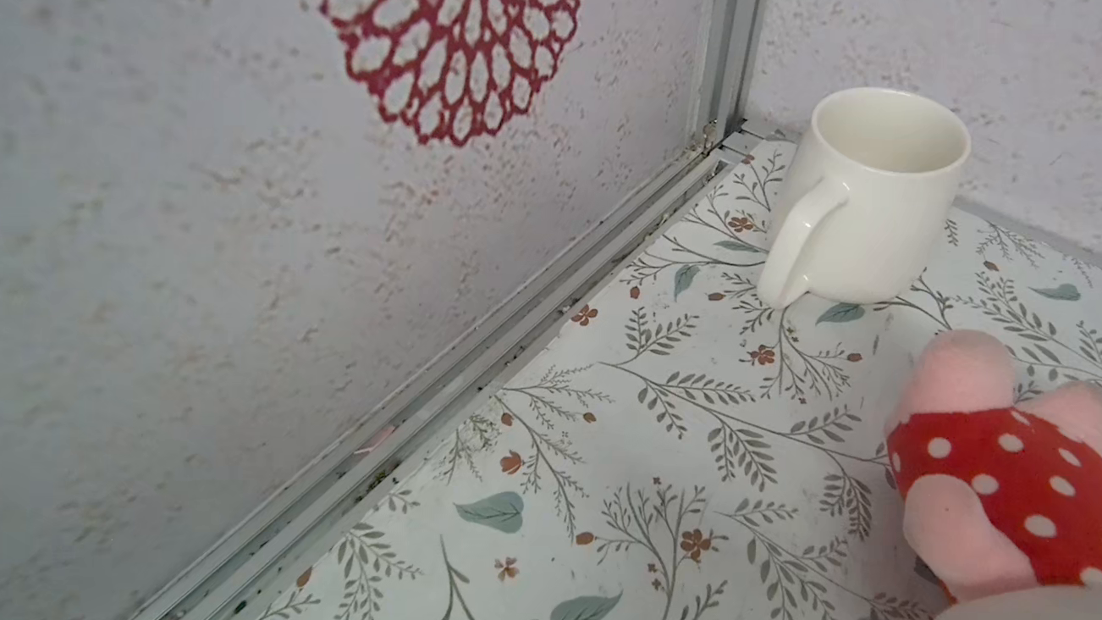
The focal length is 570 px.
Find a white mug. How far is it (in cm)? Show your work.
Position in the image: (871, 185)
Edge pixels: (785, 179), (940, 235)
Apparent span = √((940 − 785)² + (235 − 179)²) = 165 px
Real span ≈ 8.6 cm
Distance from the camera = focal length × real span ÷ apparent span = 570 × 8.6 ÷ 165 = 29.7 cm
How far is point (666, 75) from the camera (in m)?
0.43
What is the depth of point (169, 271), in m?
0.23
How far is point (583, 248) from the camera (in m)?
0.43
